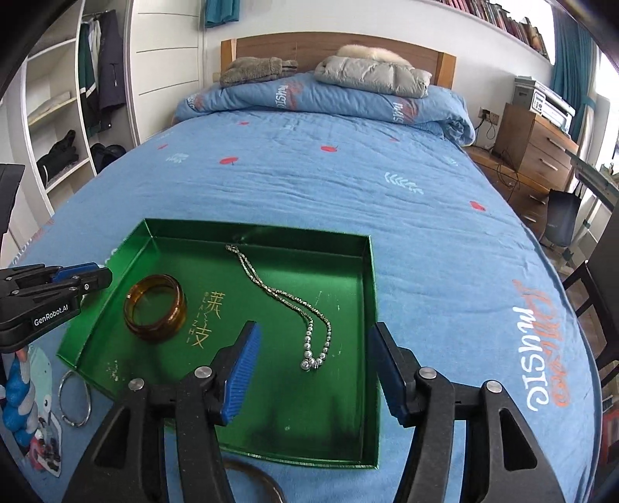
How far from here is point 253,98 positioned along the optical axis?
93.6cm

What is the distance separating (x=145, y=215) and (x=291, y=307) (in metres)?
0.316

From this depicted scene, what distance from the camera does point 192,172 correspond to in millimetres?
445

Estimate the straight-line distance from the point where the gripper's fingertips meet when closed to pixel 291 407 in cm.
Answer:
8.1

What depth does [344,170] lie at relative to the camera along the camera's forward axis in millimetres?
474

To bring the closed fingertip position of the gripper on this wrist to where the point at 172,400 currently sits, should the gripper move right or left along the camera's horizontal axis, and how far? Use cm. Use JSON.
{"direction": "left", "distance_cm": 5.1}

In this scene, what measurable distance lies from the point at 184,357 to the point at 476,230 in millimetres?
465

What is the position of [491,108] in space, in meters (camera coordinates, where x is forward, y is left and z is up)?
(1.040, -1.227, 1.086)

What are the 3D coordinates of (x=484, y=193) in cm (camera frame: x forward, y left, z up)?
(50.8, -46.2, 19.3)

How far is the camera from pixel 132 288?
0.202 meters

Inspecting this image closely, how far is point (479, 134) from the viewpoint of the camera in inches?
46.48

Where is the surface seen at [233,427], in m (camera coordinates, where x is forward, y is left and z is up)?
(0.142, 0.062, -0.124)

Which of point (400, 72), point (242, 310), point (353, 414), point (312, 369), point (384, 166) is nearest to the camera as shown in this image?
point (353, 414)

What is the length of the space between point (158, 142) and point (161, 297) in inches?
31.64

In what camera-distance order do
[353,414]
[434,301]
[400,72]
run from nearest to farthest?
1. [353,414]
2. [434,301]
3. [400,72]

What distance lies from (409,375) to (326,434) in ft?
0.377

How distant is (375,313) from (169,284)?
8.10 inches

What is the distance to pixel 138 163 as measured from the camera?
0.525 meters

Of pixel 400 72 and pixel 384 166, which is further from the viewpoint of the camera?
pixel 400 72

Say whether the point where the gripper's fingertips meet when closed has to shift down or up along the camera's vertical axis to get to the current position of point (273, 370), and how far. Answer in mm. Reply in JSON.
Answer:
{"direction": "down", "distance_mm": 50}

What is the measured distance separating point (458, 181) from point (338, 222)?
426mm

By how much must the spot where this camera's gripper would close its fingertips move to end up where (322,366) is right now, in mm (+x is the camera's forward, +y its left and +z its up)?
(55, -5, -47)

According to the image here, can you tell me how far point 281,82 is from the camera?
3.004 feet

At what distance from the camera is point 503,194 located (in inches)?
42.36

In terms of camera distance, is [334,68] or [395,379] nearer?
[395,379]

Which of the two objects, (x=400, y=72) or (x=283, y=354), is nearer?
(x=283, y=354)

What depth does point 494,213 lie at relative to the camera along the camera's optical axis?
418mm
